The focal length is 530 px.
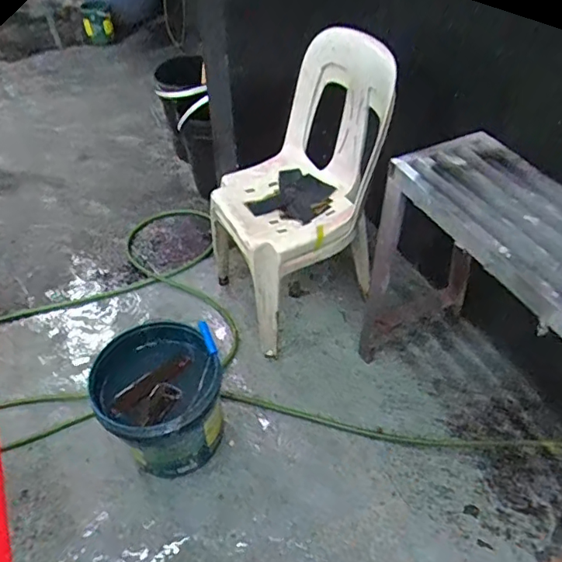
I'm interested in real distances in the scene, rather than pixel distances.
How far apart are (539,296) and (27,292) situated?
1.773 metres

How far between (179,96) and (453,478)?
1.838 m

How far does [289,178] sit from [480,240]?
777mm

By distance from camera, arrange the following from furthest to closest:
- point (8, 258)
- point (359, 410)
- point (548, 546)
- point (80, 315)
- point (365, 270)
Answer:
point (8, 258)
point (80, 315)
point (365, 270)
point (359, 410)
point (548, 546)

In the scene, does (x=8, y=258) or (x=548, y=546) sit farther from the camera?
(x=8, y=258)

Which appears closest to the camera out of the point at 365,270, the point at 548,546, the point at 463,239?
the point at 463,239

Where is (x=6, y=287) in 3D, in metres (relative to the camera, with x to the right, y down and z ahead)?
(-1.049, 0.025, 2.032)

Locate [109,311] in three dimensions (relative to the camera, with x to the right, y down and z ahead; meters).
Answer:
(-0.612, 0.110, 1.899)

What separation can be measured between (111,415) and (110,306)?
28.06 inches

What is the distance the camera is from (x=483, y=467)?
4.621 feet

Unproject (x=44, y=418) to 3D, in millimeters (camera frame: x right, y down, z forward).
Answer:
(-704, 408, 1582)

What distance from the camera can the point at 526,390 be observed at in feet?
5.097

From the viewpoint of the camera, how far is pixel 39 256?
7.026 feet

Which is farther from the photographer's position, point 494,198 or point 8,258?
point 8,258

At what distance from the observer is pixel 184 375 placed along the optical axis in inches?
52.39

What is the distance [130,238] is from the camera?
2.209 meters

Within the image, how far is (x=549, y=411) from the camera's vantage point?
1.507m

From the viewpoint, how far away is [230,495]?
4.482 feet

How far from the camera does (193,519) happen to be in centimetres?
133.7

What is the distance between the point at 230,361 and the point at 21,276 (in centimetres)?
99.1

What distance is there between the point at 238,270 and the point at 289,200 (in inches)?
14.60

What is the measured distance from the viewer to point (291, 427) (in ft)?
4.917

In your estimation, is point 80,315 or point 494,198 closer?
point 494,198
